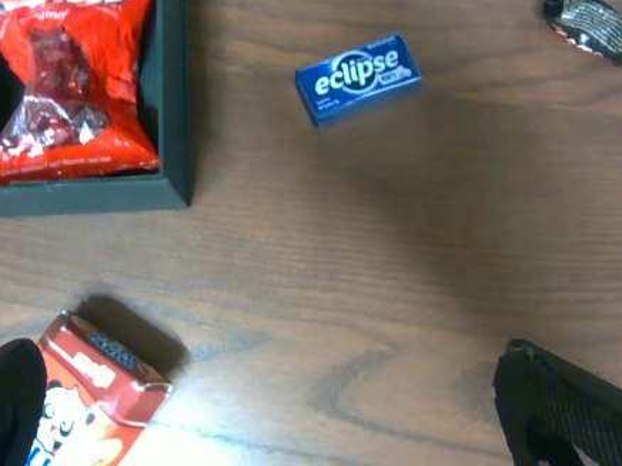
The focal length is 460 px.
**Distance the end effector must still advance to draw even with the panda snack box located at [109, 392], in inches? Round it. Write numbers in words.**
Four inches.

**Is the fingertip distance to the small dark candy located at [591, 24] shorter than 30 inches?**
Yes.

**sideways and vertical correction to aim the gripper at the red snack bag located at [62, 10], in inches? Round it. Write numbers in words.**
Left by five inches; up by three inches.

